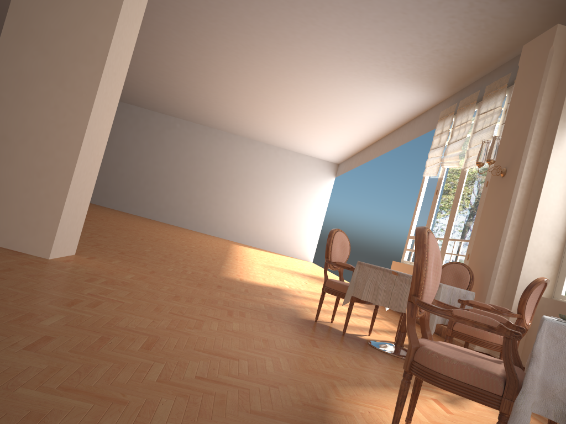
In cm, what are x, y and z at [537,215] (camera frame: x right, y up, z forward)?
(239, 2, 460)

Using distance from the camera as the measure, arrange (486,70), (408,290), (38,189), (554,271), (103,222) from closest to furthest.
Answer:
(408,290)
(38,189)
(554,271)
(486,70)
(103,222)

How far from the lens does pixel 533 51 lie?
517 cm

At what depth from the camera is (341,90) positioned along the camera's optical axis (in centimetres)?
1032

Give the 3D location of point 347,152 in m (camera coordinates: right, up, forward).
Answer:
(2.17, 2.22, 16.49)

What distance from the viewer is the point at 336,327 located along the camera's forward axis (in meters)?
4.74

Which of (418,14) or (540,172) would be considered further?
(418,14)

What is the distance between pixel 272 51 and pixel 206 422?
8360 mm

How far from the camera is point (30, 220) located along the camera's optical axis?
4.16m

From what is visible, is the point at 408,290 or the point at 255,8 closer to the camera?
the point at 408,290

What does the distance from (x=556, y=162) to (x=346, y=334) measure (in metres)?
2.55

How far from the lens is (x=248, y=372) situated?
249 cm

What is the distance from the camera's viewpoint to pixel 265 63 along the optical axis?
998 centimetres

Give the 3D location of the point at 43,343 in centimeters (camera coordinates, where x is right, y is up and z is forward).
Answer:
(-103, -54, 210)

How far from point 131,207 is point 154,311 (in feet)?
52.7

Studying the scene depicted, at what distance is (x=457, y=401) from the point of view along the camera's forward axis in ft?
10.1

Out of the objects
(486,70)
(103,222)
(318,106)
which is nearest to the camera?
(486,70)

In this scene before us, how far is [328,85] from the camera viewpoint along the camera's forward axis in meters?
10.3

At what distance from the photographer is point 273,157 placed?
1904 cm

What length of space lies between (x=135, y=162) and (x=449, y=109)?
13.2 meters

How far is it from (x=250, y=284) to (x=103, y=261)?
2030 millimetres

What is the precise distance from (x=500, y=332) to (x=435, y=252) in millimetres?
498
